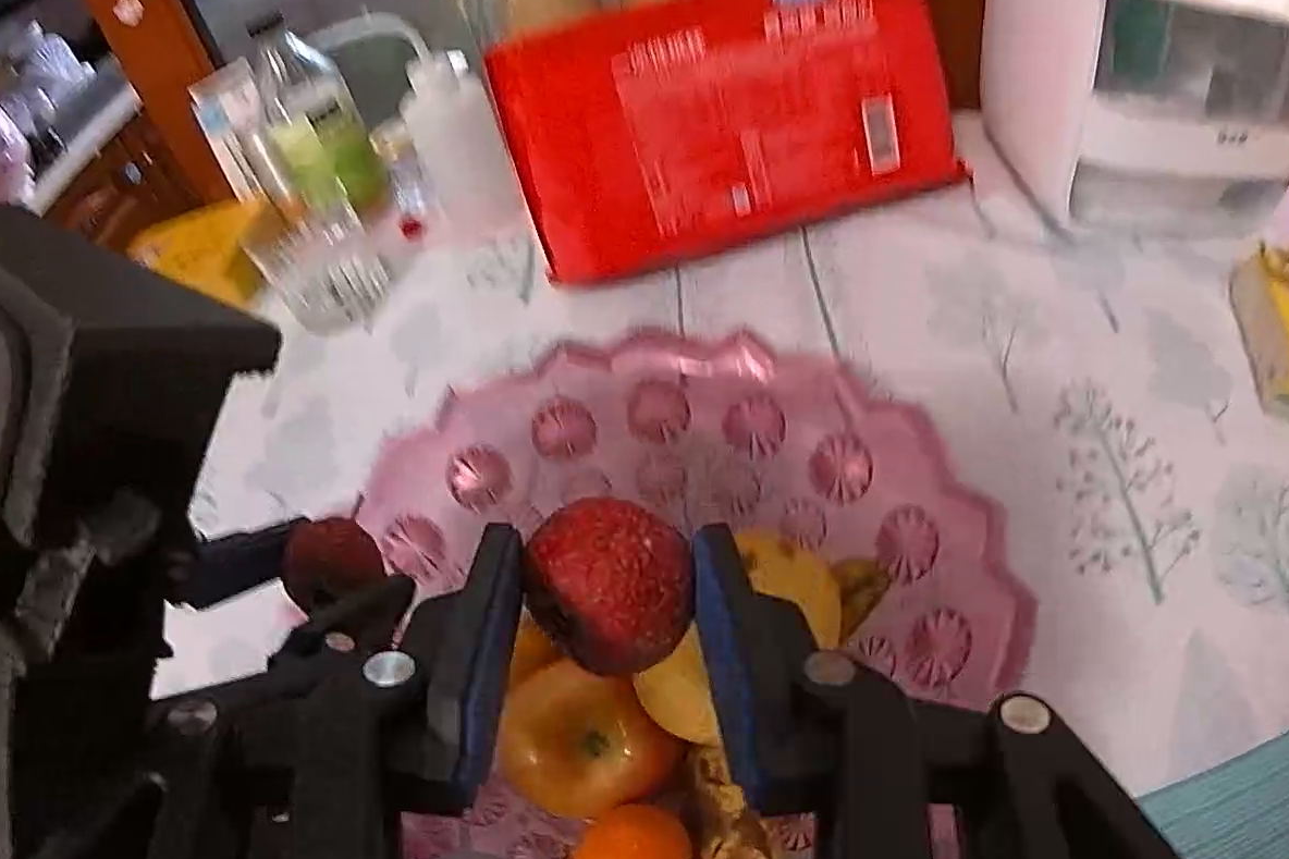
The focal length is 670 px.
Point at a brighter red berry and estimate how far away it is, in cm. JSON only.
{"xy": [610, 583], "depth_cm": 10.8}
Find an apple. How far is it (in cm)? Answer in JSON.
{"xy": [586, 741], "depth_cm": 20.0}
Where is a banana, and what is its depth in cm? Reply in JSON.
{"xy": [795, 576], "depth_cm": 18.7}
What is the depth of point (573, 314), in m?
0.411
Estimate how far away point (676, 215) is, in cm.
37.6
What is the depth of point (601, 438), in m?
0.302
